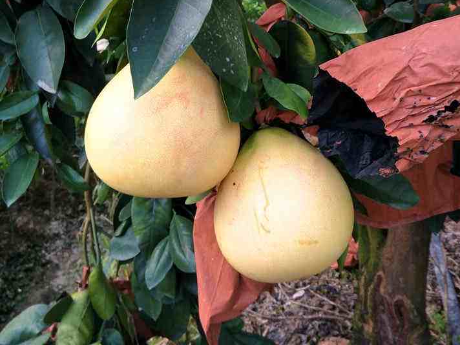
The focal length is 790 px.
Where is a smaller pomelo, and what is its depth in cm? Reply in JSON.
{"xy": [282, 209], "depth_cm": 80.6}
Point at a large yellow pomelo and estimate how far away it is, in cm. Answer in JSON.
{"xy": [162, 133], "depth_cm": 74.7}
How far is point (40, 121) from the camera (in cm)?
115.8
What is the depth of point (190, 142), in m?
0.755
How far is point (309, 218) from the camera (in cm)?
80.9
